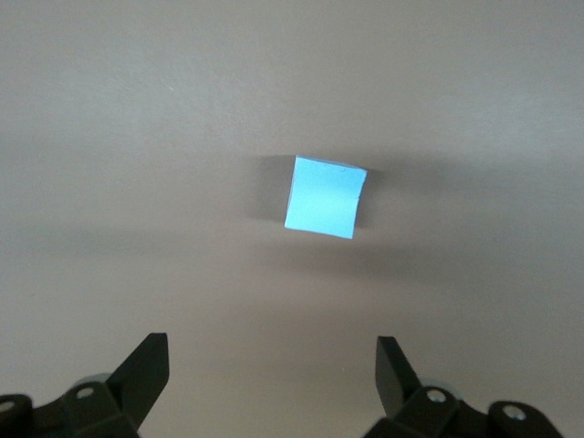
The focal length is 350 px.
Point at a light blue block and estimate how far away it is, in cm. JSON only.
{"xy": [325, 192], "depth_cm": 28.8}
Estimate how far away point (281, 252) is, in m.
0.357
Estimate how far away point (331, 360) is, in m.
0.382
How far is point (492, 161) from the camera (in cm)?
33.5
